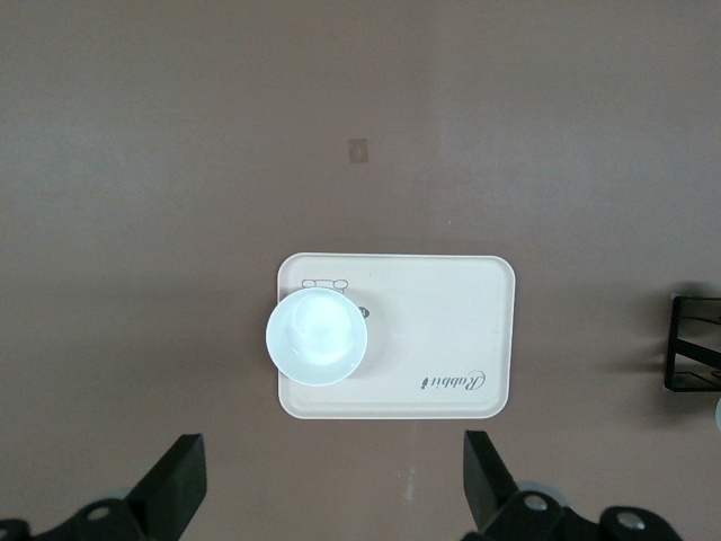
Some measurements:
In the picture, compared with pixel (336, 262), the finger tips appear lower.
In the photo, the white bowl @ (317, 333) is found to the left of the gripper.
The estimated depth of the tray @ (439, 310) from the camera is 573 mm.
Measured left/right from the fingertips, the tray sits 109 mm to the right.
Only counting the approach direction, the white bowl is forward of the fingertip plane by 389 mm.
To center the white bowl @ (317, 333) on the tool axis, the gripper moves 50 mm to the left and 45 mm down.
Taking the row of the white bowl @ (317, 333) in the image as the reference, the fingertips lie below it.
